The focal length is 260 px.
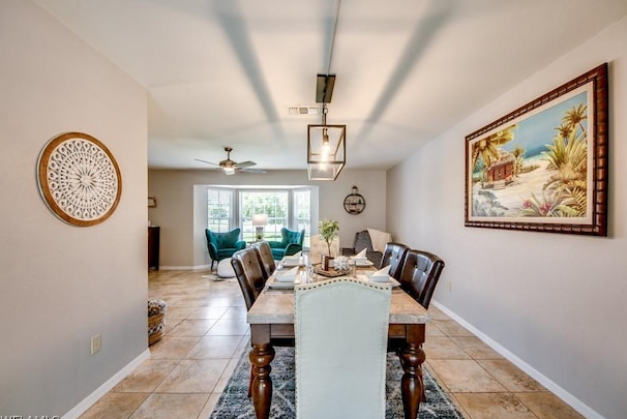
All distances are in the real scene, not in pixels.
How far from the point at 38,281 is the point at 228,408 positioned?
4.41 feet

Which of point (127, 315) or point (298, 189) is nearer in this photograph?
point (127, 315)

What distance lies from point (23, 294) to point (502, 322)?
344 centimetres

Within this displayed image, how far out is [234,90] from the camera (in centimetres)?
237

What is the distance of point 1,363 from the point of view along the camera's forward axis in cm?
132

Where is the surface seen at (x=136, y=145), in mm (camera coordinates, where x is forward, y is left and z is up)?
(2239, 1475, 532)

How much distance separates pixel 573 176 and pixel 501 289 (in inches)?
46.5

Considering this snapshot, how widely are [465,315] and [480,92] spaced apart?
7.77 feet

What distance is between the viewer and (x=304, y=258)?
2.81m

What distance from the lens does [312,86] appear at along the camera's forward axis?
89.2 inches

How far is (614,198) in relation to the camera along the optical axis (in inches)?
58.4

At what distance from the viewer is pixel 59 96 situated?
1.61m

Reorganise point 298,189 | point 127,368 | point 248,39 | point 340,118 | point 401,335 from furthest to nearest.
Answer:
point 298,189 → point 340,118 → point 127,368 → point 248,39 → point 401,335

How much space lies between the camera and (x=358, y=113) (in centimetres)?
286

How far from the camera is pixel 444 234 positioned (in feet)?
11.3

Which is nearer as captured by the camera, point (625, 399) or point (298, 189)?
point (625, 399)

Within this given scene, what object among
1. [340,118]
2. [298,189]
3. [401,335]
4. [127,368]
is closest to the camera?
[401,335]

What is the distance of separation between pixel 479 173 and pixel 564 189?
0.94 meters

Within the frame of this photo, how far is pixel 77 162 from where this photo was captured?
1.68 metres

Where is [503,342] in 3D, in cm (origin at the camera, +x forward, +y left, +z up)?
(234, -174, -122)

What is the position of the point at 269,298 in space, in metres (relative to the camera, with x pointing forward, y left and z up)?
(1.64, 0.27, -0.56)

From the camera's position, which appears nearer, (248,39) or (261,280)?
(248,39)

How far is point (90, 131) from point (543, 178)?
322 cm
